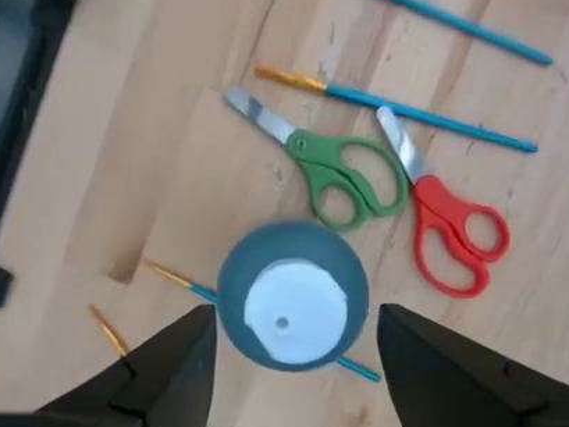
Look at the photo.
1. Along the gripper's pointing axis, does a displacement of 220 millimeters leave the fingertips short of the plane level with the green scissors? Write 1 for yes and 0 for no.
0
2. Please indicate whether the robot's gripper is to the left or right of the green scissors in the image.
left
3. Would a robot that picked up the dark bottle and carried it to the green scissors need to move it farther from the camera or closer to the camera?
farther
4. vertically in the picture, does the dark bottle go down or up to reach the green scissors?
up
